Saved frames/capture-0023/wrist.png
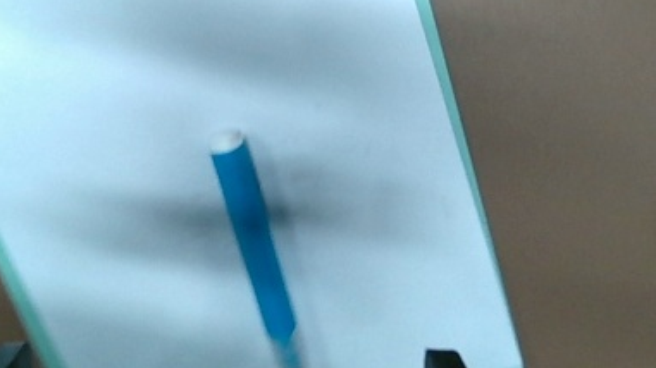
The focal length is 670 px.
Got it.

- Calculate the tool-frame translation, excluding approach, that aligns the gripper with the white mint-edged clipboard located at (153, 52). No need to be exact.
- left 0.04m, up 0.08m
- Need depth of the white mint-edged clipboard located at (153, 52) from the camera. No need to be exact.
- 0.28m
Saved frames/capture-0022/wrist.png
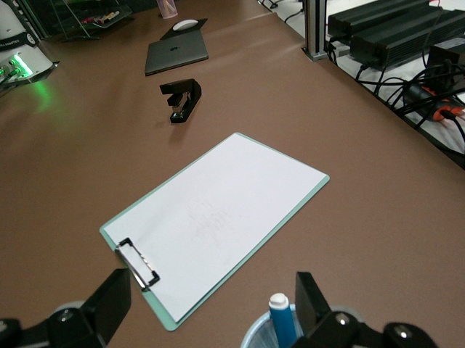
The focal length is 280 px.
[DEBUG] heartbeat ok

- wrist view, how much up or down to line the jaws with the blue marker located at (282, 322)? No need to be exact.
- down 0.05m
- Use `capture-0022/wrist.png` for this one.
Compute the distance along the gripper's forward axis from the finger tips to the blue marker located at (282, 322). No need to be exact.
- 0.03m
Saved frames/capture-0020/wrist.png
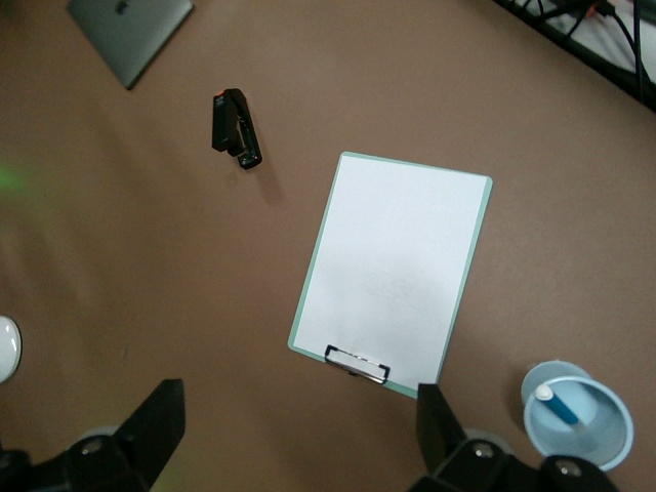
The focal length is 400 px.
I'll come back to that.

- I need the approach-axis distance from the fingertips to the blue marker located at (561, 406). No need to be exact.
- 0.22m
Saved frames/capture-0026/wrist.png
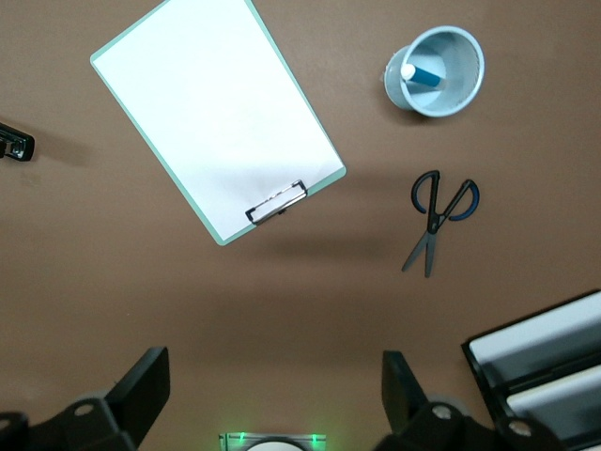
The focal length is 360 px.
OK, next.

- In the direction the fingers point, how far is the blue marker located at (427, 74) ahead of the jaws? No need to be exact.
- 0.27m
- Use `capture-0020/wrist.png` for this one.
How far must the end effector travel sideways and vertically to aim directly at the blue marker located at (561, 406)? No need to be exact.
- right 0.25m, down 0.13m
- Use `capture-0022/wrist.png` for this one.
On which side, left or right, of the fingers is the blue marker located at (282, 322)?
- right
